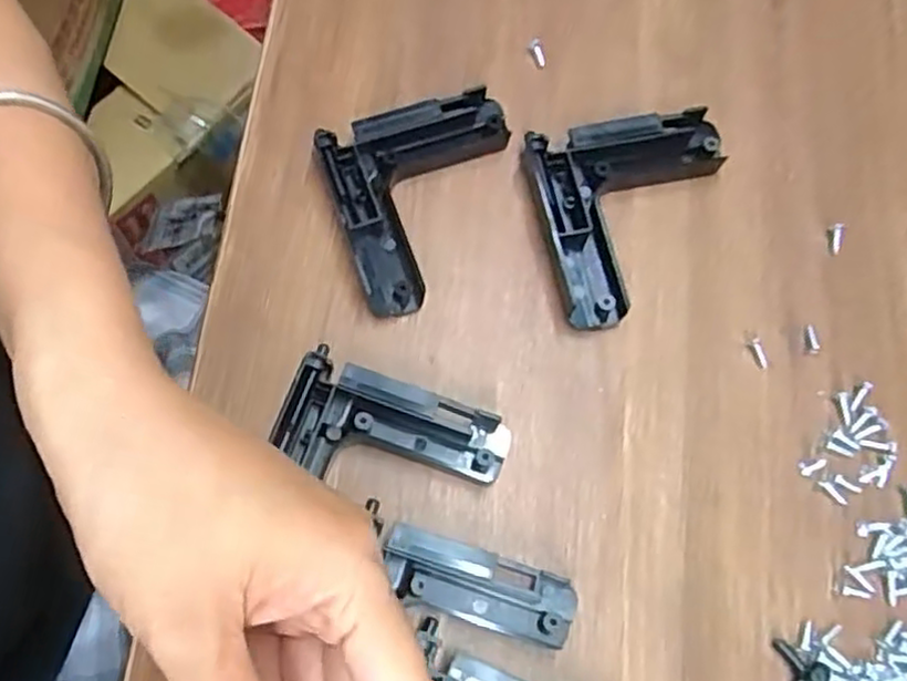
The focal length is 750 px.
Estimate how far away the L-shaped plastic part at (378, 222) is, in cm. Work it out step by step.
Opposite edges: (355, 121), (418, 310)
Real span ≈ 7.4 cm
Span in pixels = √((418 − 355)² + (310 − 121)²) = 199 px
Depth = focal length × real span ÷ span in pixels = 750 × 7.4 ÷ 199 = 27.9 cm
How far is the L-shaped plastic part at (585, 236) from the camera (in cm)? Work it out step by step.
Opposite edges: (612, 119), (612, 328)
Real span ≈ 7.7 cm
Span in pixels = 328 − 119 = 209 px
Depth = focal length × real span ÷ span in pixels = 750 × 7.7 ÷ 209 = 27.6 cm
